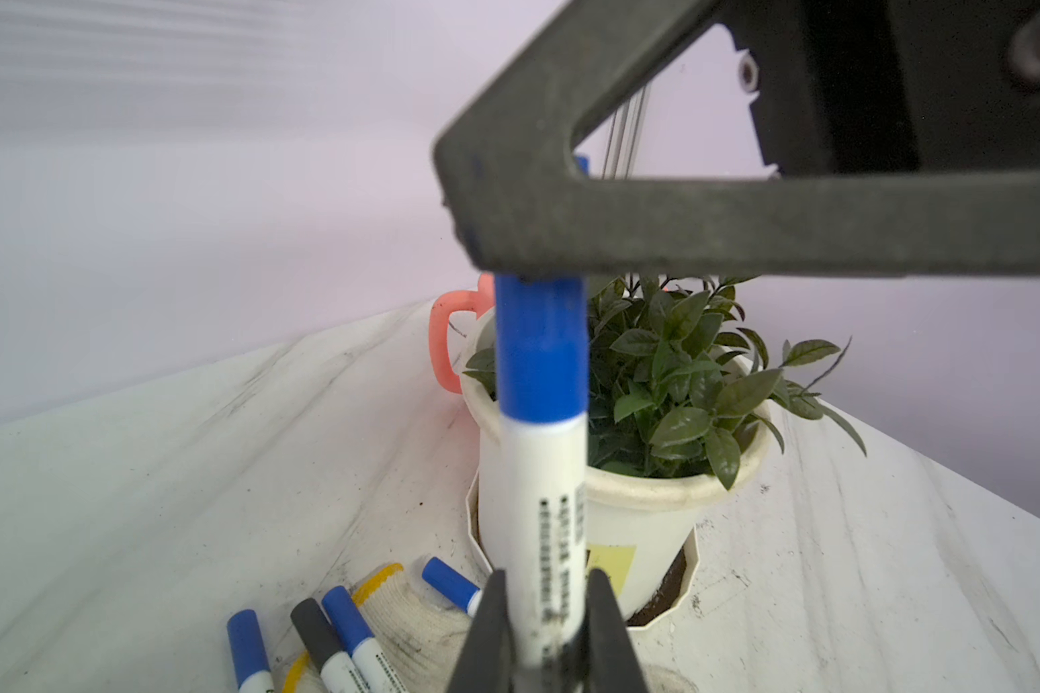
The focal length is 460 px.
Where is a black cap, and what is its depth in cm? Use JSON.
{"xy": [318, 636], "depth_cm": 23.1}
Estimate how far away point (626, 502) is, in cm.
18.2
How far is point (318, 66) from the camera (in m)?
0.367
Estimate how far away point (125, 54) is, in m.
0.289
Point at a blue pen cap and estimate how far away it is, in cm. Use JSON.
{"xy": [439, 574], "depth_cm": 26.8}
